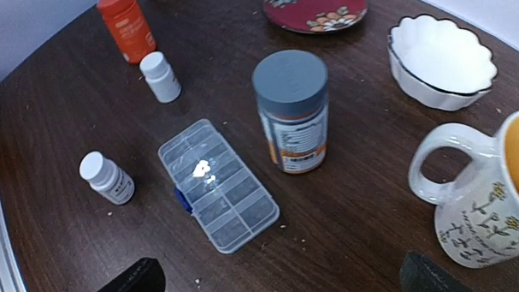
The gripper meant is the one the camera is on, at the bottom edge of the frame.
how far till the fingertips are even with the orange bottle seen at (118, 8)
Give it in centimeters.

28.6 centimetres

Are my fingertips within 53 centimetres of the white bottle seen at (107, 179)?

yep

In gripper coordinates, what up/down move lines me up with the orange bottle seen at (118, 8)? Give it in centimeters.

9.4 centimetres up

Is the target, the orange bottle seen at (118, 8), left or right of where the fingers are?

left

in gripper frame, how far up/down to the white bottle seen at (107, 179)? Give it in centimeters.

5.6 centimetres down

